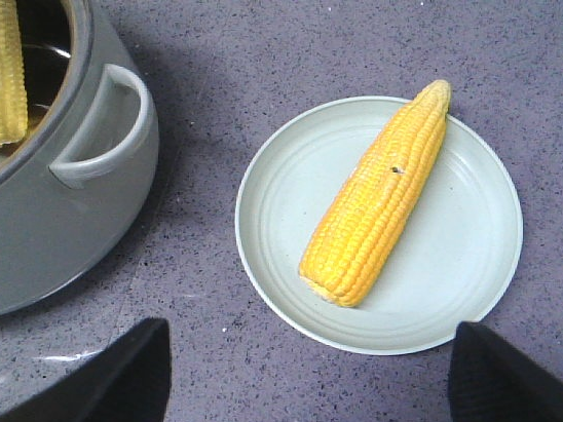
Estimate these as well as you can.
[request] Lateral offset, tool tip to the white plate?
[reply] right: 96 millimeters
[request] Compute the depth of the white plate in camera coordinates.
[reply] 355 millimeters
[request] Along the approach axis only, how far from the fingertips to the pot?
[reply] 173 millimeters
